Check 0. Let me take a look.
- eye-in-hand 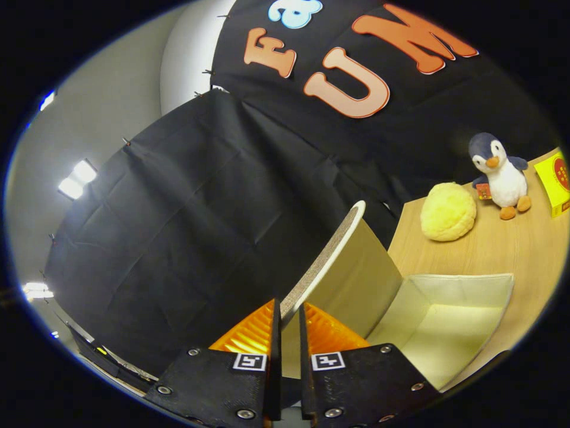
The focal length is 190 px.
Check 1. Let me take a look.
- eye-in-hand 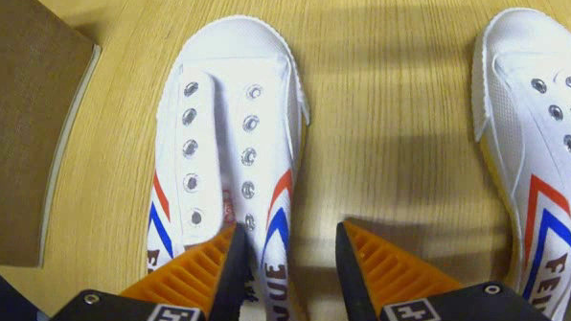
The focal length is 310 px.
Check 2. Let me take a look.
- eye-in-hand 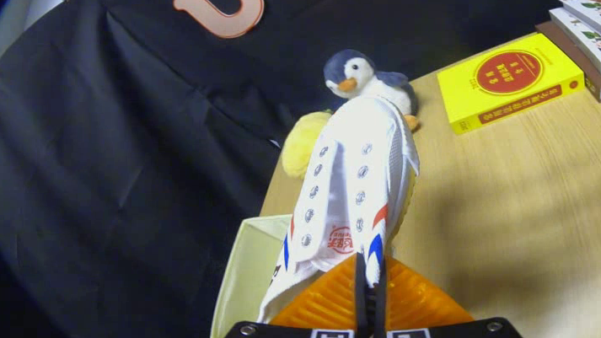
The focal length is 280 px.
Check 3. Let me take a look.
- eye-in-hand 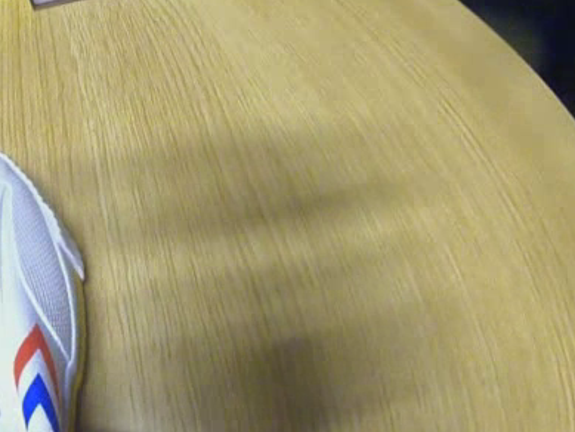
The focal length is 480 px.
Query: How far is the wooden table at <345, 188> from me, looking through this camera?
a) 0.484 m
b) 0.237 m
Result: b
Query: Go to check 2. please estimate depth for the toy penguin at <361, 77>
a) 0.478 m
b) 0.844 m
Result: a
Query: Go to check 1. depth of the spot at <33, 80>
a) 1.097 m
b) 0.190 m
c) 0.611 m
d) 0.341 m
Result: b
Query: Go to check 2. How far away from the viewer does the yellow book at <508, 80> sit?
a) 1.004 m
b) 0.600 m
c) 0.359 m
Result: c
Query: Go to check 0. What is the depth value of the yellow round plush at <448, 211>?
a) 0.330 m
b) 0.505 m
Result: a
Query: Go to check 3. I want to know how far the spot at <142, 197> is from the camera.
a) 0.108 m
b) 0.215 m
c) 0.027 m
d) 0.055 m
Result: b
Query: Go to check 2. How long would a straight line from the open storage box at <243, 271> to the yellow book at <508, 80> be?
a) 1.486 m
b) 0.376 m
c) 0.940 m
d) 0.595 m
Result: d
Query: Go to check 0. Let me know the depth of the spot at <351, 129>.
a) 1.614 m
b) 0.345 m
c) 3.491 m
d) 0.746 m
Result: d
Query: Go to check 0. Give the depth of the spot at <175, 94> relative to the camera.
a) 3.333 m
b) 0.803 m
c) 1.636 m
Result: c
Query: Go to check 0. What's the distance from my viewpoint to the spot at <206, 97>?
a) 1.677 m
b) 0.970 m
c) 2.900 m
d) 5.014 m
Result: b
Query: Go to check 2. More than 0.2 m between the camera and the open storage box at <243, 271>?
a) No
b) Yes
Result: b
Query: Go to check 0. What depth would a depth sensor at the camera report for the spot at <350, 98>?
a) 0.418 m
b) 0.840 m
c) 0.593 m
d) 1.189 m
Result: c
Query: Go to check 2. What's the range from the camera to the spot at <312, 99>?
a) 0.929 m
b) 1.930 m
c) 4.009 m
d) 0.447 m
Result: a
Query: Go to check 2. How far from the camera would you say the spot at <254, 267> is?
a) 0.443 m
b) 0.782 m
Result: a
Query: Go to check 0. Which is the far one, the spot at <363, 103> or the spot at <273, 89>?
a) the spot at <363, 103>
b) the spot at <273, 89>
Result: b
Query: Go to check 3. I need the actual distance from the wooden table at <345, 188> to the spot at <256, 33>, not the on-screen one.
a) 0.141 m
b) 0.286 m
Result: a
